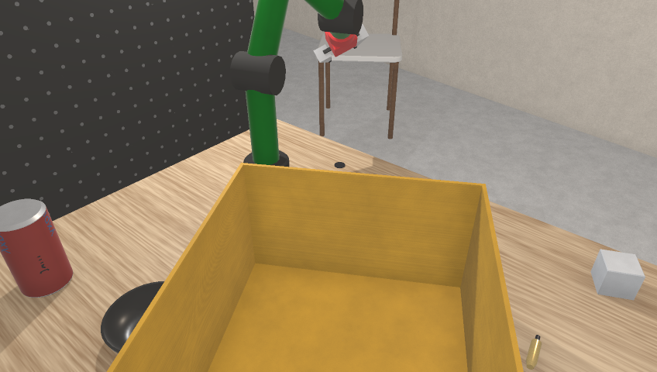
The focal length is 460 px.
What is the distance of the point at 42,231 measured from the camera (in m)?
0.588

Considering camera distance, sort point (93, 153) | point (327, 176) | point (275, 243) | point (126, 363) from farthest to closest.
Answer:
1. point (93, 153)
2. point (275, 243)
3. point (327, 176)
4. point (126, 363)

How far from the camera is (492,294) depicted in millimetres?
440

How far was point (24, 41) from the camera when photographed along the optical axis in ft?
2.262

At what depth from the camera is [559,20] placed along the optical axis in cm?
250.4

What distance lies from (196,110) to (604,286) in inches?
31.25

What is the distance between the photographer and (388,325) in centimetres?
58.1

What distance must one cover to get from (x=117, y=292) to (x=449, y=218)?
0.455m

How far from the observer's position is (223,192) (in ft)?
1.747

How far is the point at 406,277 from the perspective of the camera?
64.2cm

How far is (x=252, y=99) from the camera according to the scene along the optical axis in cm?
77.8

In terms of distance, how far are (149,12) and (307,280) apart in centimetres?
55.3

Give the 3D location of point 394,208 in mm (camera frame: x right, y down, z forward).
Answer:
(83, 29, 582)

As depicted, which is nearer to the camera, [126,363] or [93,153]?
[126,363]

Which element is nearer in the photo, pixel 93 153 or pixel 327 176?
pixel 327 176

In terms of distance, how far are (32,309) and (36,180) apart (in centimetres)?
25.7

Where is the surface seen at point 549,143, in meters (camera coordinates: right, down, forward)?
(1.197, -0.228, 2.512)

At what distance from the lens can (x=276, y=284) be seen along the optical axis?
642mm

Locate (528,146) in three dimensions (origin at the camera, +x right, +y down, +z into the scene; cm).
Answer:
(106.8, -20.9, 248.4)

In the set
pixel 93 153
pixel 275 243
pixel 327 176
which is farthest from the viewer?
pixel 93 153

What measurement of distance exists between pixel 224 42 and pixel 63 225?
0.473m

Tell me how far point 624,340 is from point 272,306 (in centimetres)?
43.6

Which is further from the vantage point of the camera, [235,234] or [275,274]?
[275,274]
